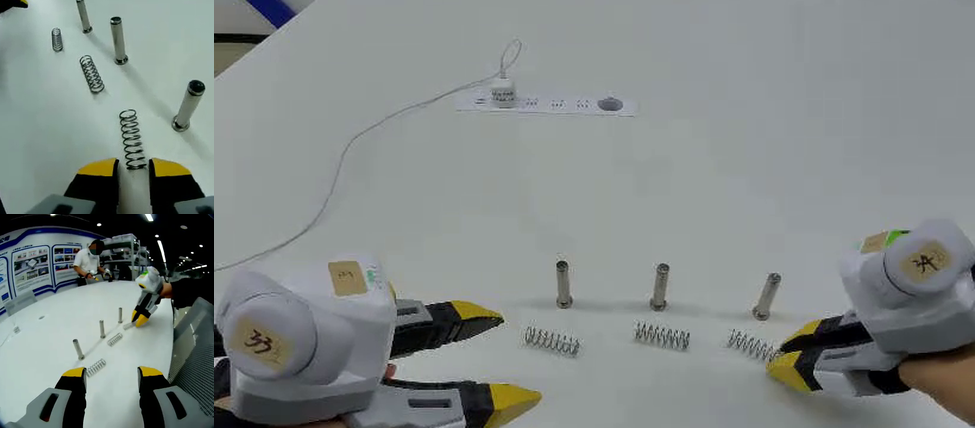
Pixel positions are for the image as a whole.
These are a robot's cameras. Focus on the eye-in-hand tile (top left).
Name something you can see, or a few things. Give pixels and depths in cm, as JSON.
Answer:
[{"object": "spring", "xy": [132, 132], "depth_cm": 14.5}]

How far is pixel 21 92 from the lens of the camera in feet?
0.650

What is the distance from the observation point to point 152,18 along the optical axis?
0.767 ft

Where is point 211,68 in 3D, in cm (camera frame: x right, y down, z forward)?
(12.6, -4.4, 16.2)

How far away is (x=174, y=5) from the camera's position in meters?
0.251

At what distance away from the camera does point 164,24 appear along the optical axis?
22.1 cm

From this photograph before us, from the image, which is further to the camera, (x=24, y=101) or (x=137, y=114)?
(x=24, y=101)

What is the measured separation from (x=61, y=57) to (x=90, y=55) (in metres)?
0.045

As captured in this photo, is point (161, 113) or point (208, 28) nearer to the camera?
point (161, 113)

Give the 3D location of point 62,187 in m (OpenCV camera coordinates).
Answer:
(-0.042, 0.073, 0.131)

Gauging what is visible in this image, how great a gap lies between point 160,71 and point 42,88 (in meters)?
0.144

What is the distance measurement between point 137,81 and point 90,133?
74 millimetres

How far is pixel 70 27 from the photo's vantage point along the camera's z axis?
26.0 cm

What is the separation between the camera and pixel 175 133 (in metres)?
0.136

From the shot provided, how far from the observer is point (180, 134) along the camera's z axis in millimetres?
135

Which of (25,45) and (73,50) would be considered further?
(25,45)

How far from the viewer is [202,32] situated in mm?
198

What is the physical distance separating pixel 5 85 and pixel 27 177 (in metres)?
0.143
